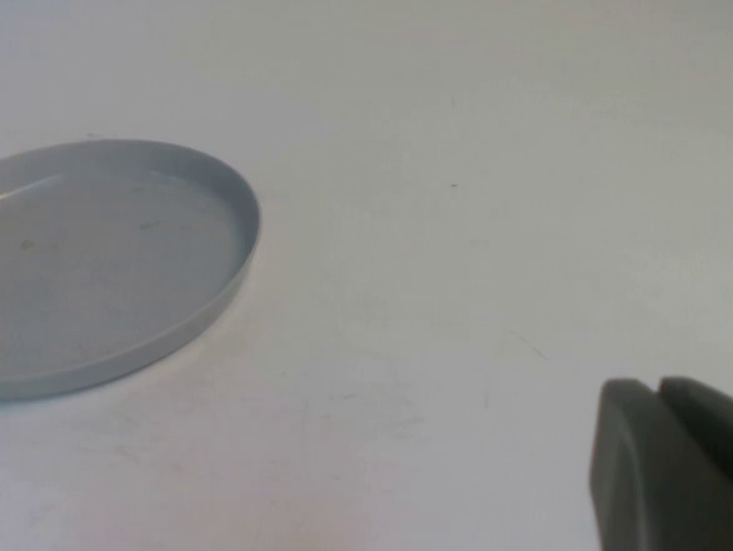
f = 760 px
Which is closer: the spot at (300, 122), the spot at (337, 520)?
The spot at (337, 520).
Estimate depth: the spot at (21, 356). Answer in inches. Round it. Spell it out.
Fifteen inches.
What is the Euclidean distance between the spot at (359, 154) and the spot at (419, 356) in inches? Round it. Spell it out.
Eight inches.
